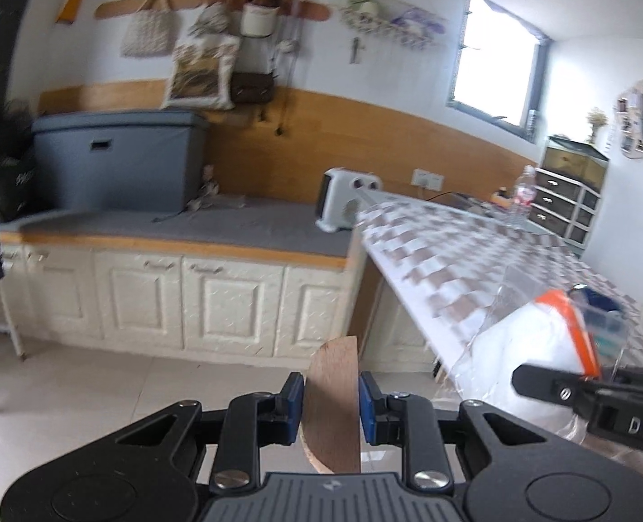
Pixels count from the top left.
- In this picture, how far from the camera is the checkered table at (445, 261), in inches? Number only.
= 19.5
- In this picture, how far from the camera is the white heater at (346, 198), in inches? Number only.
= 48.7
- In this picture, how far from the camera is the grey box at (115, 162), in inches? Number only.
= 42.0
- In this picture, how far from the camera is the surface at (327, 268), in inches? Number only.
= 44.7
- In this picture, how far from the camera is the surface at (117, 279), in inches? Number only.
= 41.1
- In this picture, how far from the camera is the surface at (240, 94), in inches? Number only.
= 51.7
